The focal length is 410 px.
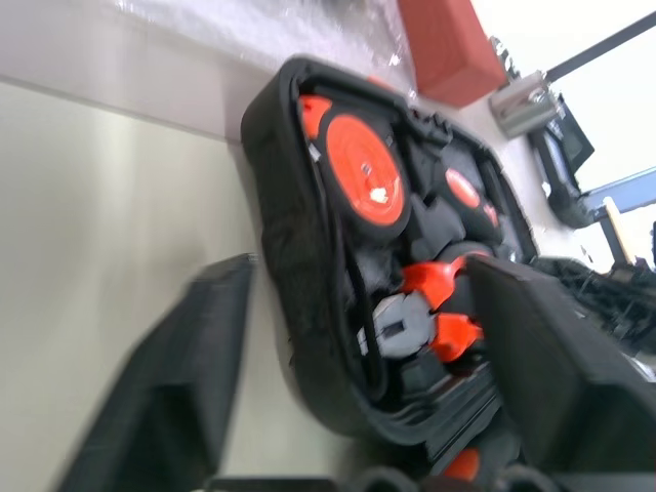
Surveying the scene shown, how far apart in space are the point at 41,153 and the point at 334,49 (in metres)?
0.175

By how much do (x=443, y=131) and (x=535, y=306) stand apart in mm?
180

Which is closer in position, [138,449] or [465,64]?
[138,449]

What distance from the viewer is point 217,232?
134 millimetres

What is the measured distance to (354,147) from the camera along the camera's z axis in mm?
149

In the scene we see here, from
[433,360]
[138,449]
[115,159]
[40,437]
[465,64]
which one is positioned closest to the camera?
[138,449]

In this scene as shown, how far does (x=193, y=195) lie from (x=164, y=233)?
0.019m

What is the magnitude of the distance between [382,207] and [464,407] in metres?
0.081

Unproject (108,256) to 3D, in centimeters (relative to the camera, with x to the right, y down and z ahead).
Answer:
(-5.7, 0.2, 10.5)

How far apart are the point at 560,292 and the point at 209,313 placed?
0.224 feet

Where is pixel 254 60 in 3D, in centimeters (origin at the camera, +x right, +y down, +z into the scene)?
(-3.1, -8.2, 17.5)

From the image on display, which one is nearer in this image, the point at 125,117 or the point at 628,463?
the point at 628,463

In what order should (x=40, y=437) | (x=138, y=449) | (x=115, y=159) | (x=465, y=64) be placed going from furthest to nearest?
(x=465, y=64), (x=115, y=159), (x=40, y=437), (x=138, y=449)

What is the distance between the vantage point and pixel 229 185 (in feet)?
0.474

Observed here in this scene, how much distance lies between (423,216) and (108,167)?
0.129 m

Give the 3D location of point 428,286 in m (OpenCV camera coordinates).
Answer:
(0.042, 0.016, 0.166)

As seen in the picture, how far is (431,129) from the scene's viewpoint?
8.66 inches

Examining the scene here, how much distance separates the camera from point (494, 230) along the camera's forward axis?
0.251m

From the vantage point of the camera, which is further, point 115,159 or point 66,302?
point 115,159

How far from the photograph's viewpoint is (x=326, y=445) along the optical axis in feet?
0.438

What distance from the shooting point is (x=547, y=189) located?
0.633 meters

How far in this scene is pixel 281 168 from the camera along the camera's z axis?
0.125 meters

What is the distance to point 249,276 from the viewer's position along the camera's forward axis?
0.110m
